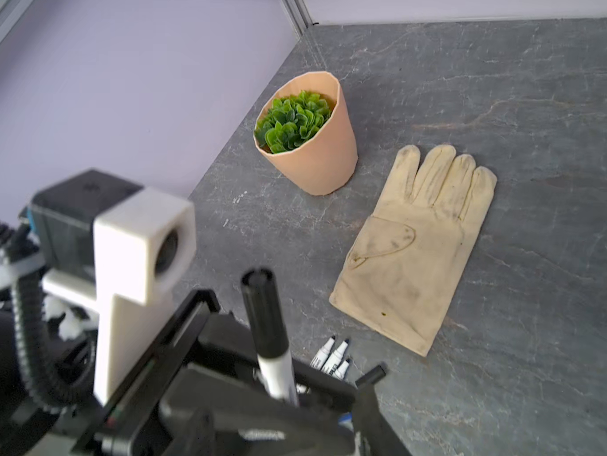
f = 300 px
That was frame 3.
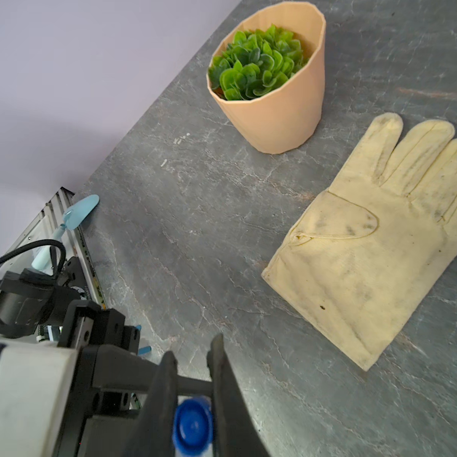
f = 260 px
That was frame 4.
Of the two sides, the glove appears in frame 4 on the right.
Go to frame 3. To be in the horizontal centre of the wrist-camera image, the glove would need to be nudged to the left.
